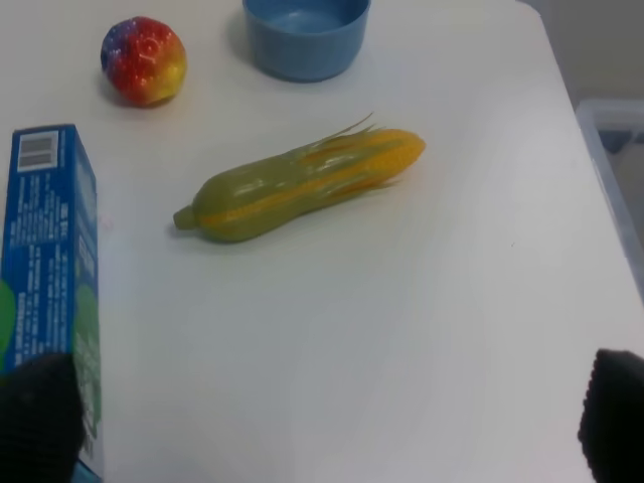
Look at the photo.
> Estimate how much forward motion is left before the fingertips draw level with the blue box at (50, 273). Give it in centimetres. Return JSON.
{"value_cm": 22.1}
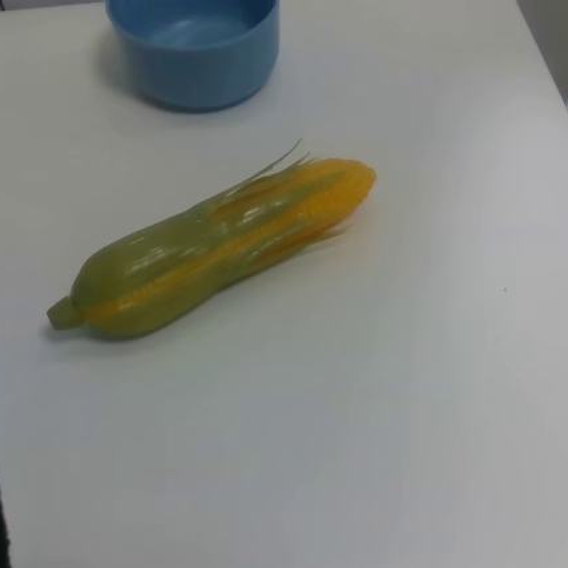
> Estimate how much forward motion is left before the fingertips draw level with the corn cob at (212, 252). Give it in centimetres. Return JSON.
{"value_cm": 31.4}
